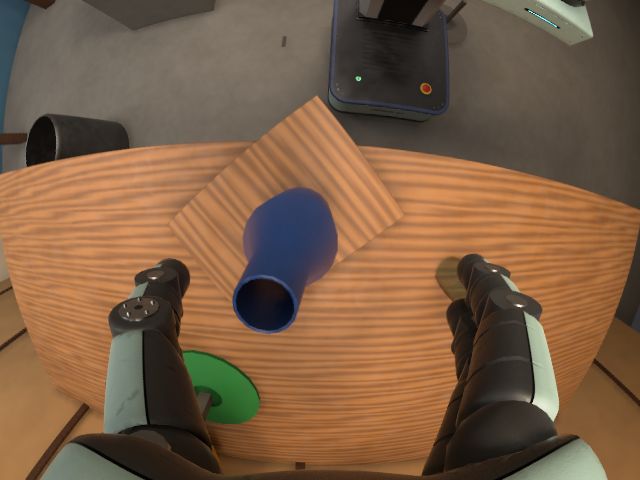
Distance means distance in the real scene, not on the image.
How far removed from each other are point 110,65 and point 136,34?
24.6cm

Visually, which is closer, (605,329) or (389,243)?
(389,243)

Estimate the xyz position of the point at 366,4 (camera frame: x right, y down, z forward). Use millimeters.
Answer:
(169, -858, 713)

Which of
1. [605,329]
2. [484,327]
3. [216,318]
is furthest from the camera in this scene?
[605,329]

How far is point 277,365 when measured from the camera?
530 mm

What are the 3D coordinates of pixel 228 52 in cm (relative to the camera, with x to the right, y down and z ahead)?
(-45.5, -93.3, 106.9)

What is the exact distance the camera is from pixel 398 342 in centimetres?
51.3

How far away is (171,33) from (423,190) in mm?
1554

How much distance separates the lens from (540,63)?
1.017 metres

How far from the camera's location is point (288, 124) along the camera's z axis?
1.283ft

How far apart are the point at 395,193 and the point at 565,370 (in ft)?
2.925

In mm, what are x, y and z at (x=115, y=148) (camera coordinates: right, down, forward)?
(-1063, -476, 1070)

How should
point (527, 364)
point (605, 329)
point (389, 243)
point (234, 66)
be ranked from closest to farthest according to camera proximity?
point (527, 364) → point (389, 243) → point (605, 329) → point (234, 66)

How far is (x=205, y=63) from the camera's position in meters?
1.081

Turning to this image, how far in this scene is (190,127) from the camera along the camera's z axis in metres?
1.169

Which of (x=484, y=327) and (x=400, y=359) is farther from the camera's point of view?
(x=400, y=359)

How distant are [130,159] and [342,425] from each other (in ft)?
2.567

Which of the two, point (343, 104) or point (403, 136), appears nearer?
point (343, 104)

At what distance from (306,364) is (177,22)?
1.709 metres

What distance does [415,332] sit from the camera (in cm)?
50.7

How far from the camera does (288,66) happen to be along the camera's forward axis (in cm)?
109.7

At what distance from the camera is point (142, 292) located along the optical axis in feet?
0.329

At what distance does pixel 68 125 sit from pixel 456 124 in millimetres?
1827
